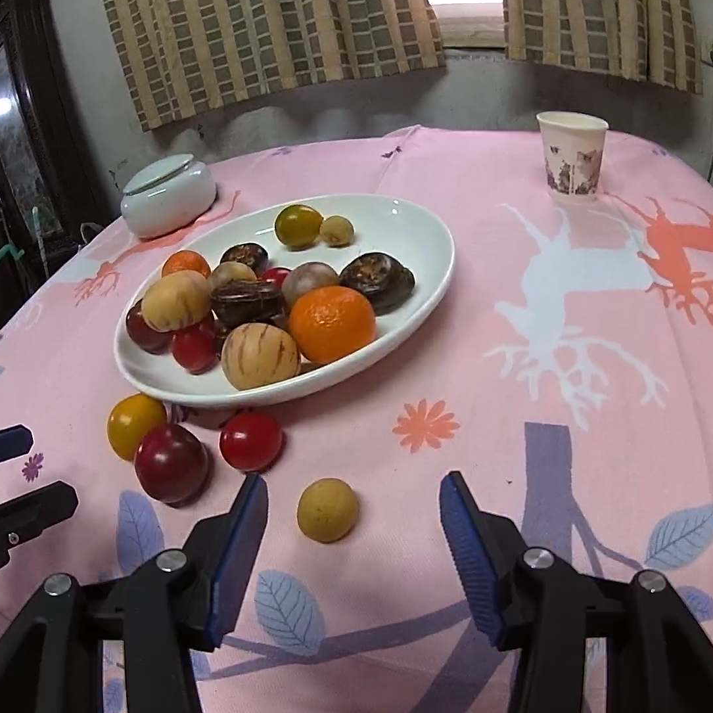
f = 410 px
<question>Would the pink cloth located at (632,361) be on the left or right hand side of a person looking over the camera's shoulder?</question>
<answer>right</answer>
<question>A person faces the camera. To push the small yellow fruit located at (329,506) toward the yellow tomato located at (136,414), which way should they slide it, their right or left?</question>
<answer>right</answer>
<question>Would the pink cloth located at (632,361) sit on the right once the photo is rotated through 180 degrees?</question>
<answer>no</answer>
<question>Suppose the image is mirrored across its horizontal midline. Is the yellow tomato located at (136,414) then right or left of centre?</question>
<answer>left</answer>
